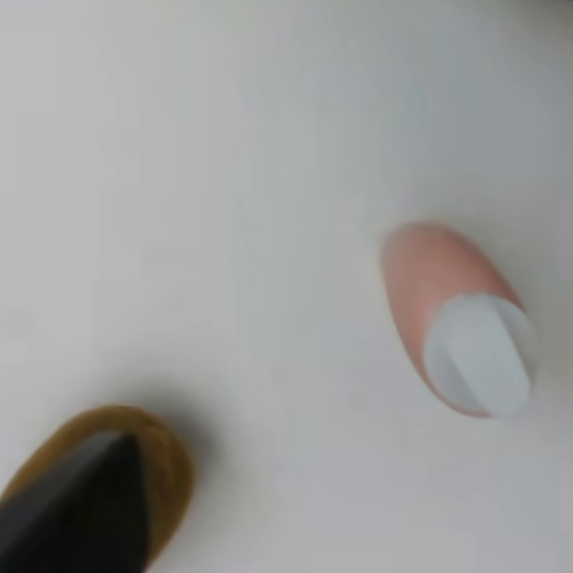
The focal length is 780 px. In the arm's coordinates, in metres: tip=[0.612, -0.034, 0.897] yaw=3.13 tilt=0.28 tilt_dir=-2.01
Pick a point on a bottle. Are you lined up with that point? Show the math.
Bottle: pixel (460, 325)
Where the gripper would land: (344, 280)
Gap right in the image ~ 0.024 m
Gap up in the image ~ 0.003 m
Image right, in the arm's axes = (cos(yaw), sin(yaw)) = (cos(3.13), sin(3.13)) = (-1.000, 0.012)
Image up, in the arm's axes = (-sin(yaw), cos(yaw)) = (-0.012, -1.000)
Move = gap right * image right + gap up * image up = 0.024 * (-1.000, 0.012) + 0.003 * (-0.012, -1.000) = (-0.024, -0.003) m
New position = tip + move = (0.612, -0.034) + (-0.024, -0.003) = (0.588, -0.037) m
Length of the move = sqrt((-0.024)**2 + (-0.003)**2) = 0.024 m
Lined up (within 0.02 m)? 0.024 >= 0.02, so no
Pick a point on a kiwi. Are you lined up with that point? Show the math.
Kiwi: pixel (171, 471)
Where the gripper would land: (344, 280)
Gap right in the image ~ -0.059 m
Gap up in the image ~ -0.057 m
Image right, in the arm's axes = (cos(yaw), sin(yaw)) = (cos(3.13), sin(3.13)) = (-1.000, 0.012)
Image up, in the arm's axes = (-sin(yaw), cos(yaw)) = (-0.012, -1.000)
Move = gap right * image right + gap up * image up = -0.059 * (-1.000, 0.012) + (-0.057) * (-0.012, -1.000) = (0.060, 0.056) m
New position = tip + move = (0.612, -0.034) + (0.060, 0.056) = (0.672, 0.022) m
Length of the move = sqrt(0.060**2 + 0.056**2) = 0.082 m
Lined up (within 0.02 m)? 0.082 >= 0.02, so no
